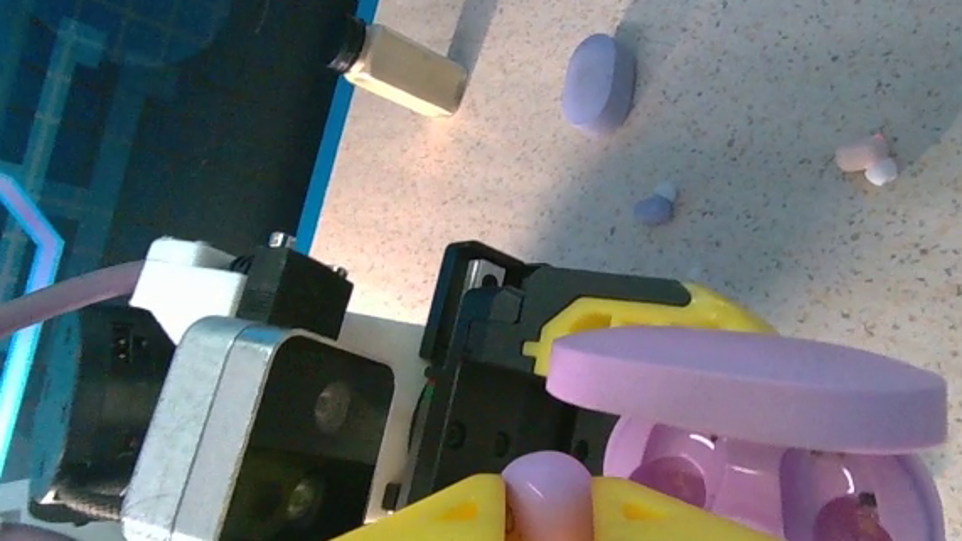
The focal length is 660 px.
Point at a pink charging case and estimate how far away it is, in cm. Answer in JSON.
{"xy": [792, 437], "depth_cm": 7.9}
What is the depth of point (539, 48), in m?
0.477
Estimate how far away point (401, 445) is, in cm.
17.0
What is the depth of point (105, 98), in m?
0.597
